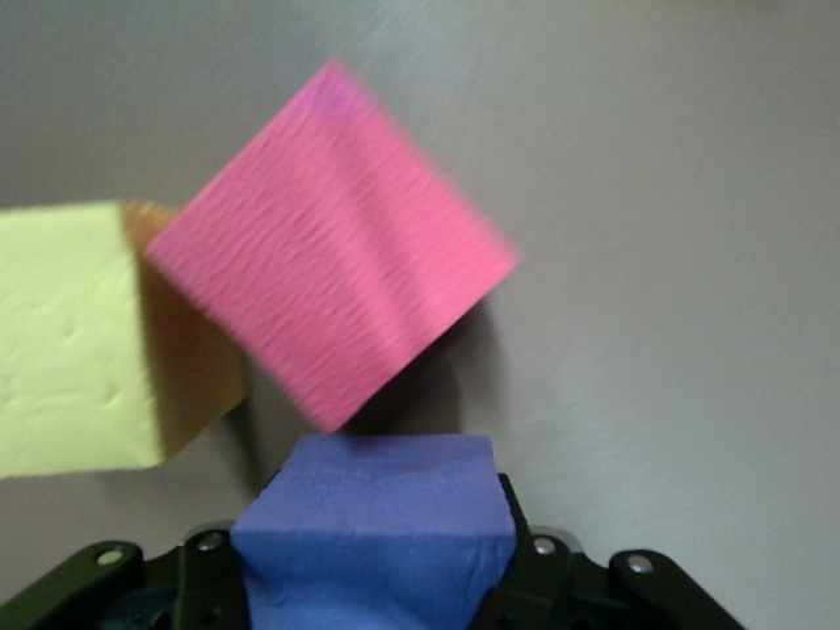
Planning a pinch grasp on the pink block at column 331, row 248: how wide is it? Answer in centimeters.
5.8

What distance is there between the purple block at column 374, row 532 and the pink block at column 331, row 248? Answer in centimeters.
6.2

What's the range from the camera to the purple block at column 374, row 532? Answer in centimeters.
11.0

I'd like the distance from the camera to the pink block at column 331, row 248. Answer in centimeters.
11.2

